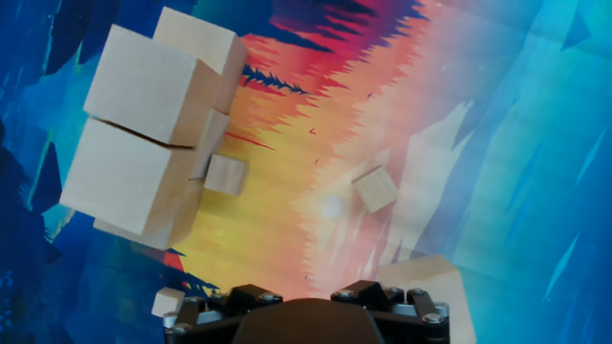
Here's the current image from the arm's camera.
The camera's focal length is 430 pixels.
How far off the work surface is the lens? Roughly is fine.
395 mm
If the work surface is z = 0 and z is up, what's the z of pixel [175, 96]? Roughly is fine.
119 mm
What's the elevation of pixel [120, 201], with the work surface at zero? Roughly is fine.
120 mm
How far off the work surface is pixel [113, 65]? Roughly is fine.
119 mm
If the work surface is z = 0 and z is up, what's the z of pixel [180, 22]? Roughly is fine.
59 mm
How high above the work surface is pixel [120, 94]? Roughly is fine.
119 mm
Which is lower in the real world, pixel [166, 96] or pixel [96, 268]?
pixel [96, 268]
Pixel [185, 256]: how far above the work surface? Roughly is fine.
0 mm
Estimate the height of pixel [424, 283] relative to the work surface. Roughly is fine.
61 mm
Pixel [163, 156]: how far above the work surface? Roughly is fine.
120 mm
